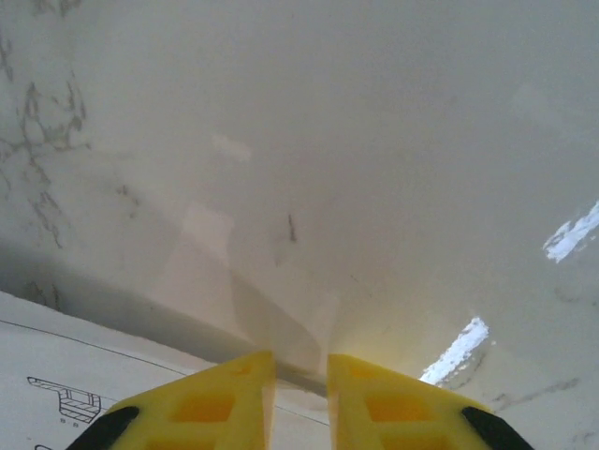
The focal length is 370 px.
How far would I have to move to get from the point at <521, 159> to the point at <399, 113> in a straight line, in centimetres? Answer in JSON. -> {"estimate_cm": 2.3}
Is the point at <196, 341> nearer than 5 centimeters to the camera or not? Answer in JSON. -> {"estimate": false}
Looking at this photo, what's the depth of the point at <321, 271>, in centimetres? Answer in JSON. -> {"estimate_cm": 8.0}
